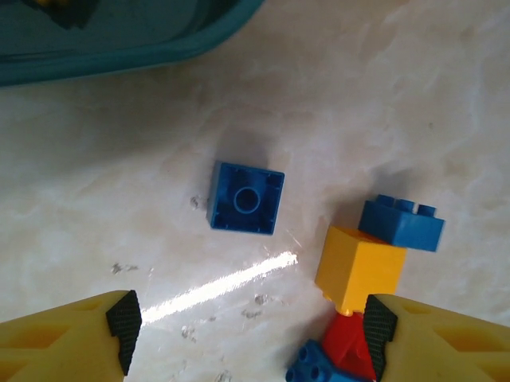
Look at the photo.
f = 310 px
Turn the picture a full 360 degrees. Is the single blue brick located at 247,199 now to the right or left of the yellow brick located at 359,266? Left.
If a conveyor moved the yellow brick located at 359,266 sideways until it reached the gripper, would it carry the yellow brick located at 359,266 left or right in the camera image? Left.
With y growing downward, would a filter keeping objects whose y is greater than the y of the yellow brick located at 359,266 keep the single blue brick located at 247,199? No.
